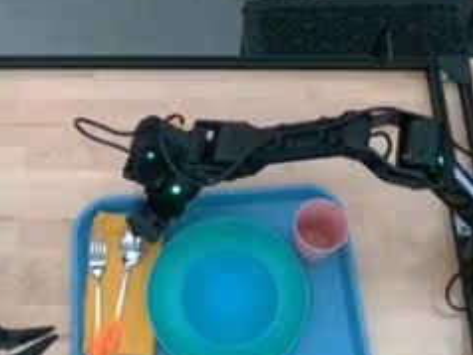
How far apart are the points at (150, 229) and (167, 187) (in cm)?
7.4
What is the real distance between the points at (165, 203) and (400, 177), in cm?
35.0
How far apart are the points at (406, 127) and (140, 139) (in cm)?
35.7
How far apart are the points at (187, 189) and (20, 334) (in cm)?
30.4
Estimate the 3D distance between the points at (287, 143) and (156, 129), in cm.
18.4
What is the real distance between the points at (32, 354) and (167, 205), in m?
0.286
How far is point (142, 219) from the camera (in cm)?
90.0
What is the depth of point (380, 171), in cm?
76.3
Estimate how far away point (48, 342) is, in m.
0.812
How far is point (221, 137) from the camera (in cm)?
86.7
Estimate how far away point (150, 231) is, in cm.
90.0
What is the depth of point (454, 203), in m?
0.836
